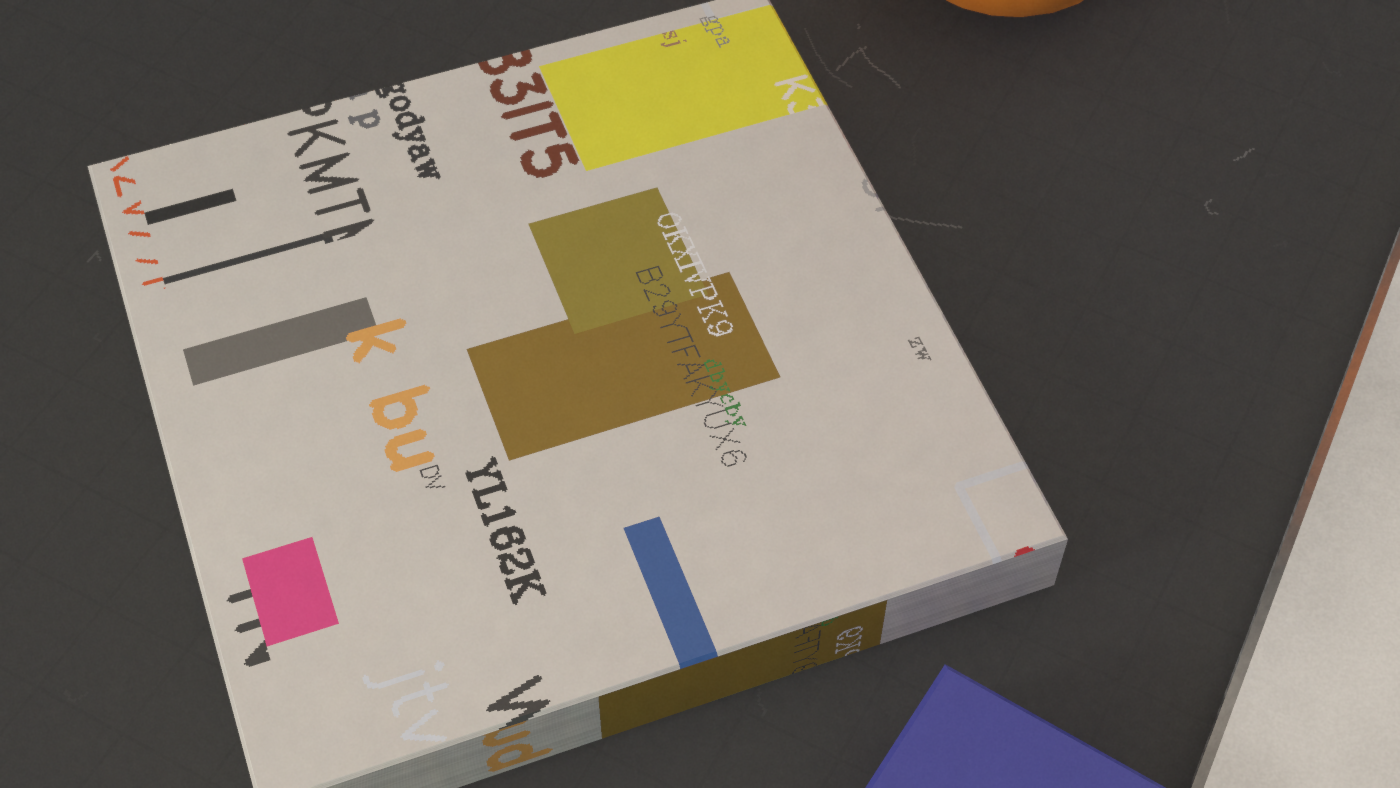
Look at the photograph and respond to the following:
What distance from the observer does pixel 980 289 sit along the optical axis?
46.1 centimetres

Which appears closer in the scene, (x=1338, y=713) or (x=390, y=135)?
(x=1338, y=713)

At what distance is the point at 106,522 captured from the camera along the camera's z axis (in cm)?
42.5

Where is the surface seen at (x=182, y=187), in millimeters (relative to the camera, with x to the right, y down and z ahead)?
(-116, -46, 451)

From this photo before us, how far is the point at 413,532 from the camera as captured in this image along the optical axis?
1.313 ft

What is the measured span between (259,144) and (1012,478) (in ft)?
0.61

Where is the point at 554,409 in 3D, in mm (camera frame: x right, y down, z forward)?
(-30, 3, 417)

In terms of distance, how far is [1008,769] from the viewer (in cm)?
36.7

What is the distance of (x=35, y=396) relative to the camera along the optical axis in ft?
1.45

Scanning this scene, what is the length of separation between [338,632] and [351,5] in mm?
192

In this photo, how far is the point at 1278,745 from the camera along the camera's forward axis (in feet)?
1.26

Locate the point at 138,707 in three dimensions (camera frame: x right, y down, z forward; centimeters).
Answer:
(-11.2, 6.2, 40.1)

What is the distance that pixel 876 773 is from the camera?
0.37 metres

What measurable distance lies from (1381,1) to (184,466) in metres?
0.32

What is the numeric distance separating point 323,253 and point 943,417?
0.458ft

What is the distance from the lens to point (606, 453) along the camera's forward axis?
411 millimetres

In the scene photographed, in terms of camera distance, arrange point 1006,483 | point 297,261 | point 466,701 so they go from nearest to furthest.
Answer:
point 466,701, point 1006,483, point 297,261

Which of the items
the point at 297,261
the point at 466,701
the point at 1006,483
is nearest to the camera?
the point at 466,701

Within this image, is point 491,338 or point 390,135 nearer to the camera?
point 491,338

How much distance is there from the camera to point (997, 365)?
1.473 ft

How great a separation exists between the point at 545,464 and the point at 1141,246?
15.4 centimetres

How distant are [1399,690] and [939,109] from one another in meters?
0.18

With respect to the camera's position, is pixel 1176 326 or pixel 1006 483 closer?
pixel 1006 483
